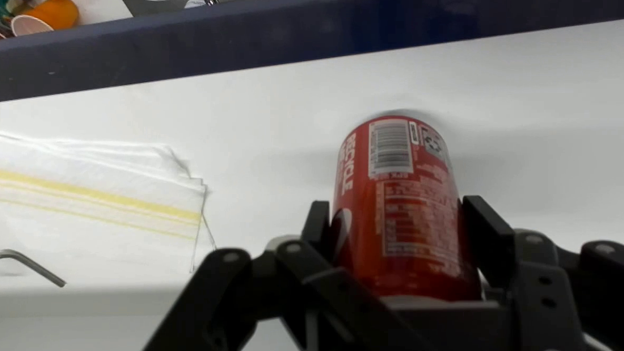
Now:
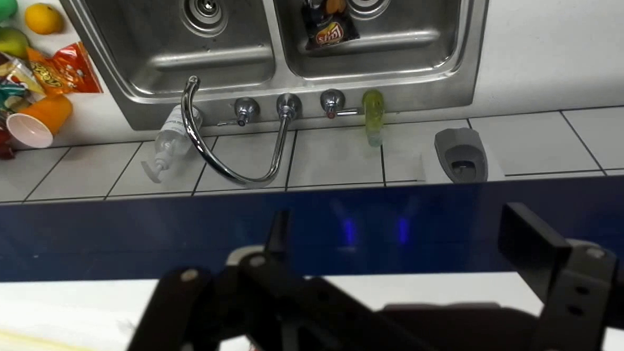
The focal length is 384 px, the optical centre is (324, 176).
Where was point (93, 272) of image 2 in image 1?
[123, 78]
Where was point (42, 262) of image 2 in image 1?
[61, 77]
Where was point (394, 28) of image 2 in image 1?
out of view
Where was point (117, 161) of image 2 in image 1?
hidden
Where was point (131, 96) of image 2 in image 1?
out of view
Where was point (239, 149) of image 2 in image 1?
hidden
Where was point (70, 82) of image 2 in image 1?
out of view
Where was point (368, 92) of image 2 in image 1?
out of view
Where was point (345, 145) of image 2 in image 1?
hidden
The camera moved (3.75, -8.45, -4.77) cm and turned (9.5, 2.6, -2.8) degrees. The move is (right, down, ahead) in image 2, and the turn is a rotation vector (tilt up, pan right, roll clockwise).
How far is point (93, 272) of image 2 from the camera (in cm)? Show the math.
Match in image 1: (123, 78)
Lens distortion: small
Corrected for the turn = (123, 78) rotated by (-9.5, -2.6, 2.8) degrees = (110, 132)
Disparity in y = 132 - 272 = -140 px
Pixels from centre = 132 - 176 = -44 px
Depth = (focal length * move down - pixels from centre * move ahead) / disparity = (384 * (-8.45) - (-44) * (-4.77)) / (-140) = (-3244.8 - 209.88) / (-140) = -3454.68 / (-140) = 24.7 cm
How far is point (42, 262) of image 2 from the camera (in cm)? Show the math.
Match in image 1: (61, 77)
Lens distortion: small
Corrected for the turn = (61, 77) rotated by (-9.5, -2.6, 2.8) degrees = (47, 128)
Disparity in y = 128 - 262 = -134 px
Pixels from centre = 128 - 176 = -48 px
Depth = (focal length * move down - pixels from centre * move ahead) / disparity = (384 * (-8.45) - (-48) * (-4.77)) / (-134) = (-3244.8 - 228.96) / (-134) = -3473.76 / (-134) = 25.9 cm
